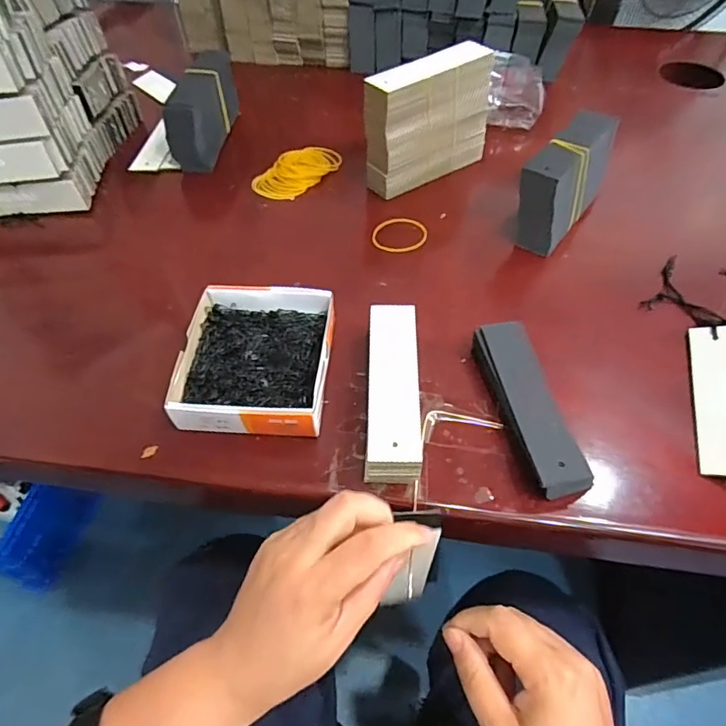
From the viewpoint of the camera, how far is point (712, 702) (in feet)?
2.71

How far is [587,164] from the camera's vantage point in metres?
0.43

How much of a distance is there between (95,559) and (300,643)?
0.89m

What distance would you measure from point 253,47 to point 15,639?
1060mm

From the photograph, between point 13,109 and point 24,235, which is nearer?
point 13,109

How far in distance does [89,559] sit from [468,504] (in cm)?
92.1

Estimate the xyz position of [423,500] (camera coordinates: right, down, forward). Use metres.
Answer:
(0.037, 0.086, 0.317)

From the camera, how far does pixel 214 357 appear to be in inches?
14.41

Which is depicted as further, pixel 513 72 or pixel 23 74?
pixel 513 72

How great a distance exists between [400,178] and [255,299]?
8.04 inches

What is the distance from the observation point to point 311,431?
332mm

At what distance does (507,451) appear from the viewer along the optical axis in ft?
1.11

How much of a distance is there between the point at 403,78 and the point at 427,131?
0.06 m

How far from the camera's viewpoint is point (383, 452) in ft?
1.01

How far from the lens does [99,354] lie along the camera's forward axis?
607 millimetres

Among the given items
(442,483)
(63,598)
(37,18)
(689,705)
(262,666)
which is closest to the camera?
(262,666)

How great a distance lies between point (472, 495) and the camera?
0.32m

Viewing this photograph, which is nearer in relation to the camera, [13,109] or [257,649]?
[257,649]

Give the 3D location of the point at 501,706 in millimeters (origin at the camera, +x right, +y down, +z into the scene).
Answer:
(75, 184, 274)

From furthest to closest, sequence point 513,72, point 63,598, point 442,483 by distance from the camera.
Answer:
point 63,598 > point 513,72 > point 442,483

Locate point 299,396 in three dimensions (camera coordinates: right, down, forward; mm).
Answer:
(-44, 24, 355)

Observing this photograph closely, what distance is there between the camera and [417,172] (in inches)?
19.81

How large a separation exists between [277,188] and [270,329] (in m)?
0.20
